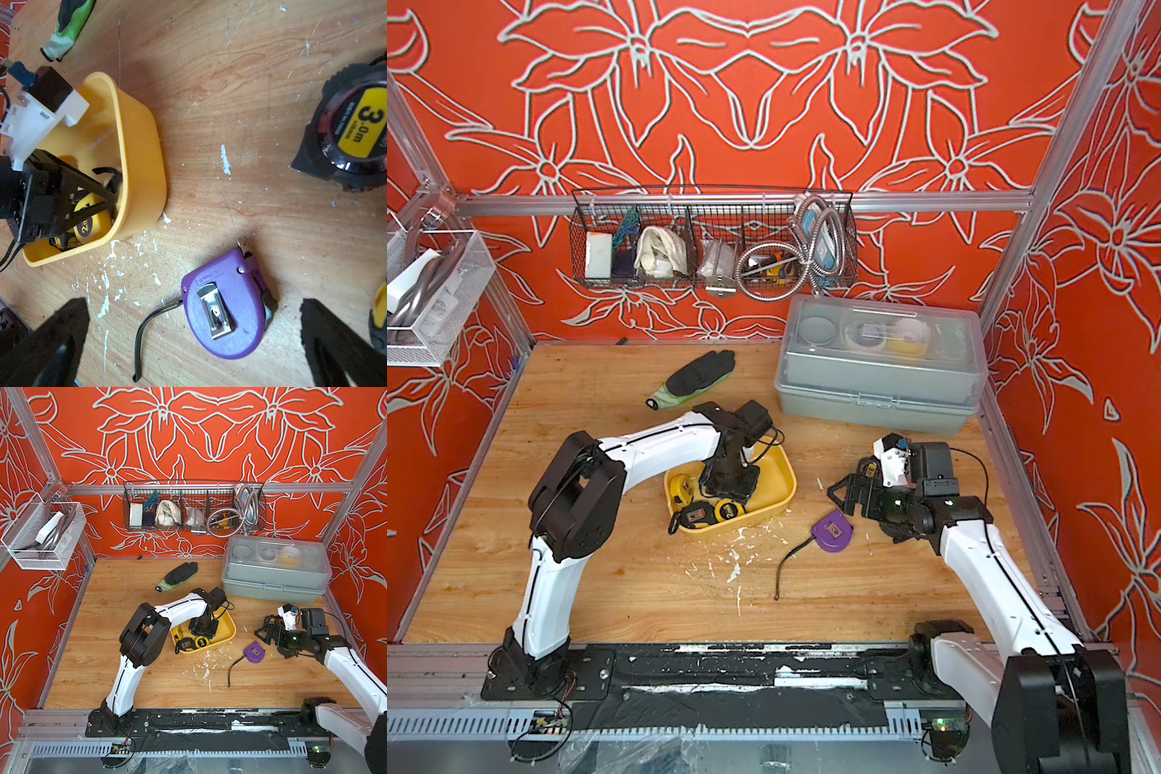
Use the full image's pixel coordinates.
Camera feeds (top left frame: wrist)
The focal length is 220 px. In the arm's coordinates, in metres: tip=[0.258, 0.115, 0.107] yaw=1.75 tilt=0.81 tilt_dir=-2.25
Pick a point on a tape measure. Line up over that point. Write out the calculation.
Tape measure: pixel (99, 226)
Spot straight below the gripper: (259, 274)
Gap right in the picture: about -0.194 m
Gap up in the picture: about 0.027 m
Picture right, in the arm's axes = (cos(yaw), sin(yaw)) = (cos(1.75), sin(1.75)) = (-0.178, 0.984)
Picture up, in the arm's axes = (-sin(yaw), cos(yaw)) = (-0.984, -0.178)
Move = gap right * picture right + gap up * picture up = -0.194 * (-0.178, 0.984) + 0.027 * (-0.984, -0.178) = (0.008, -0.196) m
New position = tip + move = (0.258, 0.115) + (0.008, -0.196) = (0.266, -0.081) m
Length of the move = sqrt(0.008^2 + (-0.196)^2) = 0.196 m
Lined up already (within 0.02 m)? 0.196 >= 0.02, so no
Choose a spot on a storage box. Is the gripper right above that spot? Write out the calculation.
Storage box: pixel (142, 161)
Spot straight below the gripper: (259, 274)
Gap right in the picture: about -0.102 m
Gap up in the picture: about 0.088 m
Picture right, in the arm's axes = (cos(yaw), sin(yaw)) = (cos(1.75), sin(1.75)) = (-0.178, 0.984)
Picture up, in the arm's axes = (-sin(yaw), cos(yaw)) = (-0.984, -0.178)
Move = gap right * picture right + gap up * picture up = -0.102 * (-0.178, 0.984) + 0.088 * (-0.984, -0.178) = (-0.068, -0.116) m
New position = tip + move = (0.258, 0.115) + (-0.068, -0.116) = (0.190, -0.001) m
Length of the move = sqrt((-0.068)^2 + (-0.116)^2) = 0.134 m
Lined up (within 0.02 m)? 0.134 >= 0.02, so no
